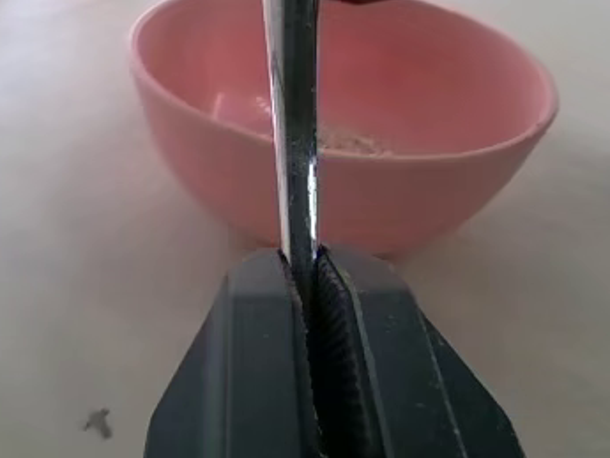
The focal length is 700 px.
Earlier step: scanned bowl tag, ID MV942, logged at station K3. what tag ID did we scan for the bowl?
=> MV942
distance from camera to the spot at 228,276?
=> 8.1 cm
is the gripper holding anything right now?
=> Yes, it has a shiny metal handle between its fingers.
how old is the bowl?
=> Can't tell from the photo.
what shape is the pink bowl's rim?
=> The rim is round, looking like an oval from this angle.
